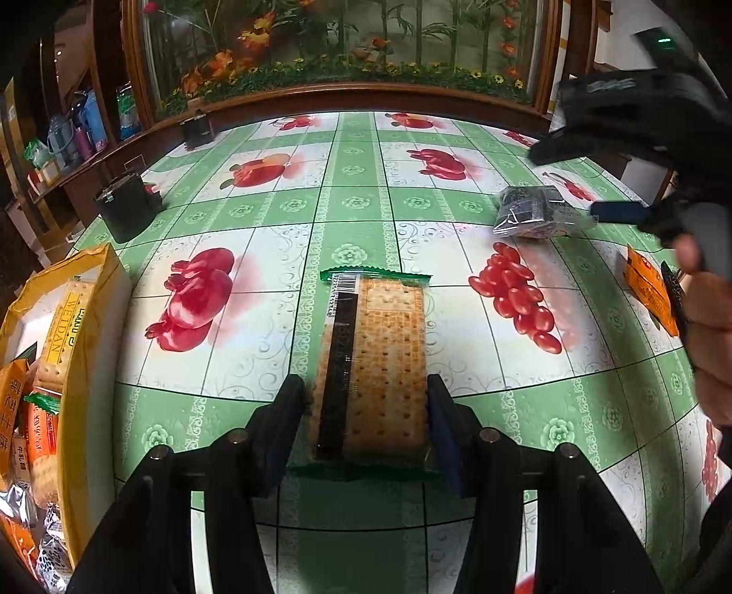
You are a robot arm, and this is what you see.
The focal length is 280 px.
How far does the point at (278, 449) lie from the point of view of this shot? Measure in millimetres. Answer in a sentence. The depth of the point at (278, 449) is 76 mm.
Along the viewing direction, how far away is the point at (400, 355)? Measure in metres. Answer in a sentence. The point at (400, 355) has a depth from the camera of 0.115 m.
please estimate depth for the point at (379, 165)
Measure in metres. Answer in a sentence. The point at (379, 165) appears at a camera distance of 0.275 m.
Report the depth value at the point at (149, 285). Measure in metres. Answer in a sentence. The point at (149, 285) appears at a camera distance of 0.169 m.
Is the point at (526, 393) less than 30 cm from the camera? Yes
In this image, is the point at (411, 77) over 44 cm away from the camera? Yes
